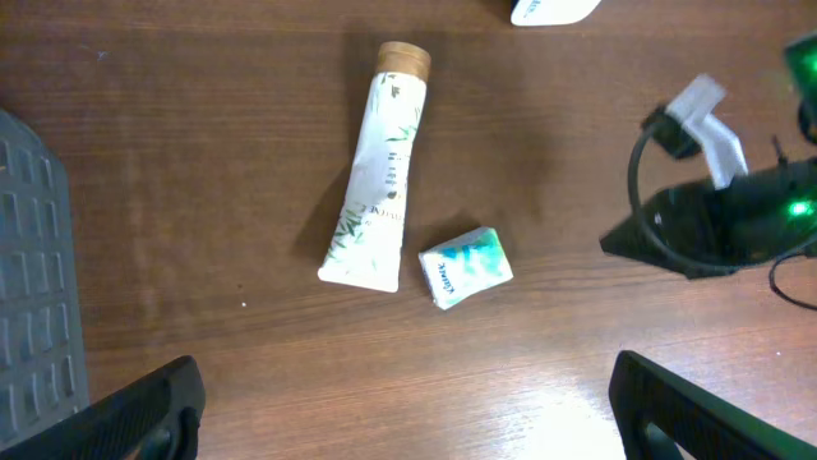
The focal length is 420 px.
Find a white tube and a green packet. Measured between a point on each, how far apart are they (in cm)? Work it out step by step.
White tube: pixel (361, 262), depth ≈ 35.3 cm
Green packet: pixel (466, 266), depth ≈ 36.7 cm
Gap in the image plane ≈ 9.1 cm
Depth gap = 36.7 − 35.3 = 1.4 cm
Straight-line distance = √(gap in the image plane² + depth gap²) = √(9.1² + 1.4²) = 9.2 cm
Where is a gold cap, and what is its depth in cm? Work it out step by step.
Position in the image: (404, 58)
Edges: (378, 55), (429, 64)
Span in pixels = √((429 − 378)² + (64 − 55)²) = 52 px
Real span ≈ 4.5 cm
Distance from the camera = focal length × real span ÷ span in pixels = 420 × 4.5 ÷ 52 = 36.3 cm
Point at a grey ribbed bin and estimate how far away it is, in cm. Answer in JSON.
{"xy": [44, 377], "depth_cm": 25.6}
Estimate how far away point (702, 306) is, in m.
0.462
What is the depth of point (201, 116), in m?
0.359
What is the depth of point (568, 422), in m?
0.421
